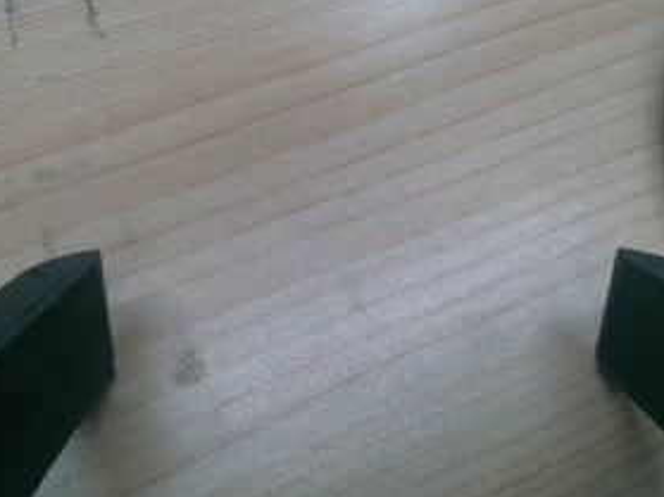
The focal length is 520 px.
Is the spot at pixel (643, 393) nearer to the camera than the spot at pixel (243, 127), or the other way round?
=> the spot at pixel (643, 393)
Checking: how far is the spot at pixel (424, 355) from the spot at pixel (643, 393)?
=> 3.7 cm
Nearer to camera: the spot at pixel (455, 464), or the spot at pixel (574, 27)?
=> the spot at pixel (455, 464)
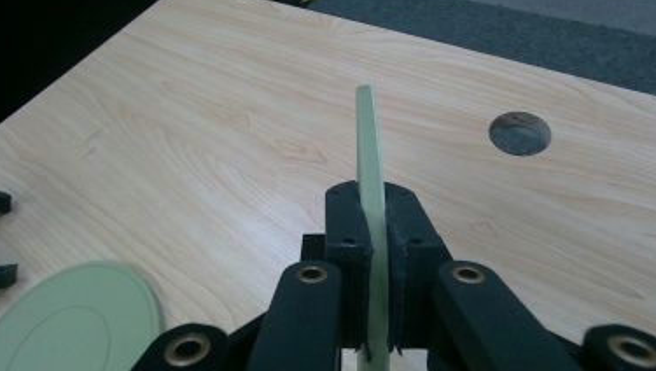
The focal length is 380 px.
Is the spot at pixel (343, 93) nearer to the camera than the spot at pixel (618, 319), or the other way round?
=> the spot at pixel (618, 319)
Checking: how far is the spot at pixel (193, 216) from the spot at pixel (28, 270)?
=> 16.0 cm
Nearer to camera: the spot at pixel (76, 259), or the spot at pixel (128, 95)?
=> the spot at pixel (76, 259)
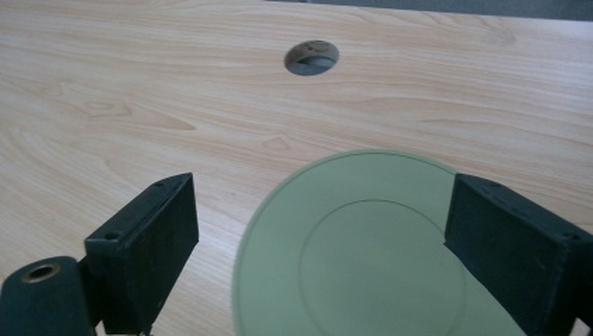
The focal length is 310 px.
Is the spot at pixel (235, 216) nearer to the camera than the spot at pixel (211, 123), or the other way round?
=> the spot at pixel (235, 216)
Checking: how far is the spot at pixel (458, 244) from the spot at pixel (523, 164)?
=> 13.3 cm
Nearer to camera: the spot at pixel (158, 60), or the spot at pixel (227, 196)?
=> the spot at pixel (227, 196)
